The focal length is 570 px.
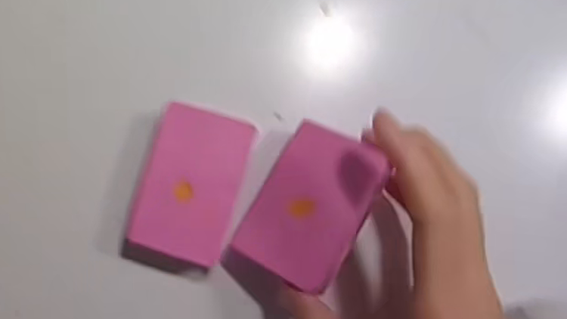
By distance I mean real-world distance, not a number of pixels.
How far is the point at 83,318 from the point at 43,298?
0.022 meters

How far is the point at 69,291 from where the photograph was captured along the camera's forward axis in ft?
0.868

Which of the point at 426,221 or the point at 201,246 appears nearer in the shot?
the point at 426,221

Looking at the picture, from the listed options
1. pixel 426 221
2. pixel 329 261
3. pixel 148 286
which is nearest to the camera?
pixel 426 221

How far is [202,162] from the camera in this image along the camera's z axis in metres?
0.257

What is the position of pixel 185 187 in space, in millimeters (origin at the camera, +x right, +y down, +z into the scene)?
(-44, 13, 254)

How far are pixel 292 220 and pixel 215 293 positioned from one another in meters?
0.055

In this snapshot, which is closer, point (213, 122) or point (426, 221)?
point (426, 221)

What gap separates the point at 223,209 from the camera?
25.7 centimetres

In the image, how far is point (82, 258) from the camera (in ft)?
0.873

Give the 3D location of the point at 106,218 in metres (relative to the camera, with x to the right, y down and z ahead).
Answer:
(-0.086, 0.029, 0.267)

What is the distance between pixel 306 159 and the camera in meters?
0.257

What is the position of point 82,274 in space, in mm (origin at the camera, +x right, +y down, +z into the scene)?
(-98, 56, 265)

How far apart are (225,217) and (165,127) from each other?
0.049 m

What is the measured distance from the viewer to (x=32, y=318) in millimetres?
261

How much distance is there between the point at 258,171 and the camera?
10.81 inches

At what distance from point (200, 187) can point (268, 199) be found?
0.031 meters

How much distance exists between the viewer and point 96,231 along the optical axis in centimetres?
26.7

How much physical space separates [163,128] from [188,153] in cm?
1.6

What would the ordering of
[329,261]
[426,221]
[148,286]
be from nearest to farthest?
1. [426,221]
2. [329,261]
3. [148,286]

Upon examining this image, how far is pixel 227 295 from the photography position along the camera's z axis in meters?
0.268
